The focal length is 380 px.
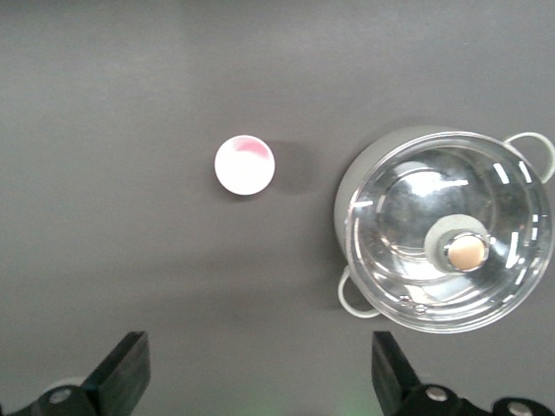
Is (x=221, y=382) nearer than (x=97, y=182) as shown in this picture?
No

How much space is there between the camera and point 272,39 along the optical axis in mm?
534

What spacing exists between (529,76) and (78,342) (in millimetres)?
825

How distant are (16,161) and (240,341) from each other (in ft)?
1.507

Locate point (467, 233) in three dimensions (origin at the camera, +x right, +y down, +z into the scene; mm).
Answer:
(200, 27, 397)

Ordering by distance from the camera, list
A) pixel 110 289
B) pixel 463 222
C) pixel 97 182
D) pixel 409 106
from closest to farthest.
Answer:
pixel 463 222, pixel 409 106, pixel 97 182, pixel 110 289

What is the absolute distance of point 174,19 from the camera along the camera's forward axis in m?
0.534

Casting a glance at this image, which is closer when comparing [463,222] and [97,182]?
[463,222]

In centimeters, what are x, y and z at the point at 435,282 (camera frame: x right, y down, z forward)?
(21.1, 10.0, 50.5)

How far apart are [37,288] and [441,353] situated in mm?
685

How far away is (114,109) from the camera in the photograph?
565 mm

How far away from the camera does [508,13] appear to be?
0.512 meters

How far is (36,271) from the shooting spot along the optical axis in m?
0.630

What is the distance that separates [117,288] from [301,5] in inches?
20.52

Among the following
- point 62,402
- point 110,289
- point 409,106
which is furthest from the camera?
point 110,289

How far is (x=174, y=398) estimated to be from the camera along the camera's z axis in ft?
2.205

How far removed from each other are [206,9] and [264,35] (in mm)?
88

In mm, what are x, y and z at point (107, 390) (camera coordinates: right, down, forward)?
(-53, 57, 117)

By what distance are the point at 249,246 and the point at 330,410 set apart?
33.1 cm

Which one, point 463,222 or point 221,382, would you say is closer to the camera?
point 463,222

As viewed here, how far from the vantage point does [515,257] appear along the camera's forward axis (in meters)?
0.481

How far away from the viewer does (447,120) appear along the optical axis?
1.796 ft

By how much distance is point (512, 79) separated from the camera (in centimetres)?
53.0
